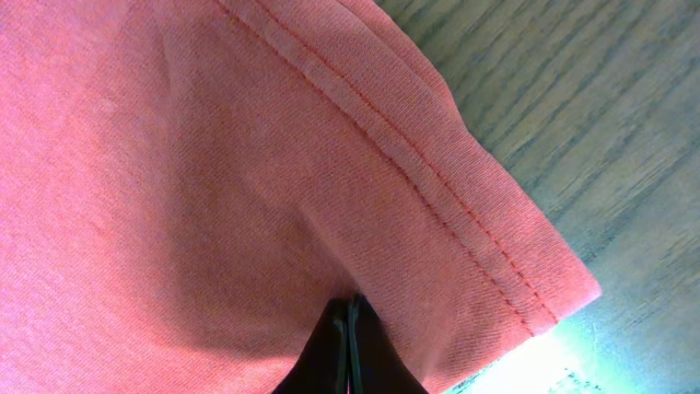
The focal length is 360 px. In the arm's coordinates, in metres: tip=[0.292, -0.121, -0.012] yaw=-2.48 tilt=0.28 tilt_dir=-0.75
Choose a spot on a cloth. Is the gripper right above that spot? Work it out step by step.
Cloth: pixel (248, 173)
Going straight down, the gripper lands at: (346, 322)
Error right in the picture ≈ -0.026 m
Error up in the picture ≈ 0.041 m
Picture right, in the arm's axes = (cos(yaw), sin(yaw)) = (cos(-2.48), sin(-2.48)) = (-0.789, -0.614)
Picture up, in the arm's axes = (-sin(yaw), cos(yaw)) = (0.614, -0.789)
Move = error right × picture right + error up × picture up = -0.026 × (-0.789, -0.614) + 0.041 × (0.614, -0.789) = (0.046, -0.016) m
Target = tip + move = (0.292, -0.121) + (0.046, -0.016) = (0.338, -0.137) m
Length of the move = √(0.046² + (-0.016)²) = 0.049 m
Lined up (within 0.02 m)? 0.049 ≥ 0.02, so no
